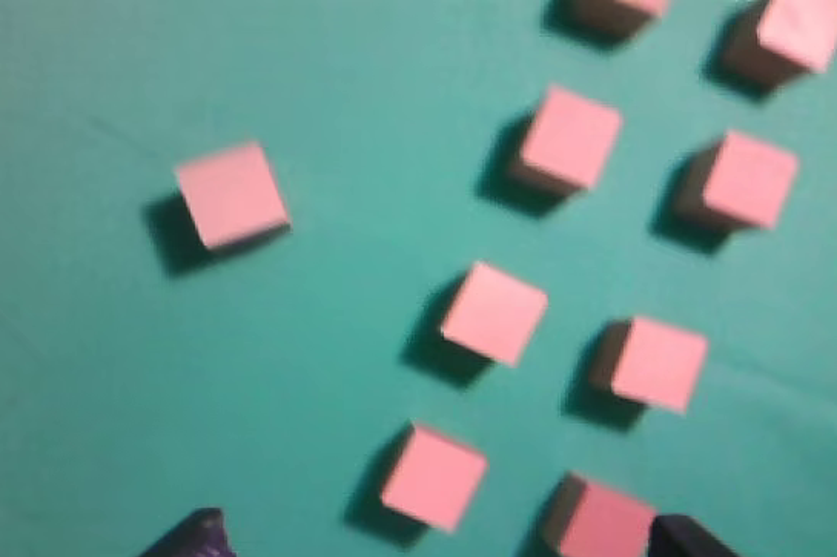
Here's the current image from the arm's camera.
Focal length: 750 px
Dragging the pink cube located at (231, 192) to the right in the image: toward the centre or away from the centre?
Answer:
toward the centre
Going left to right through the image, is the pink cube located at (231, 192) the first of the pink cube located at (231, 192) and the pink-topped tan wooden cube located at (572, 134) you would count?
Answer:
yes
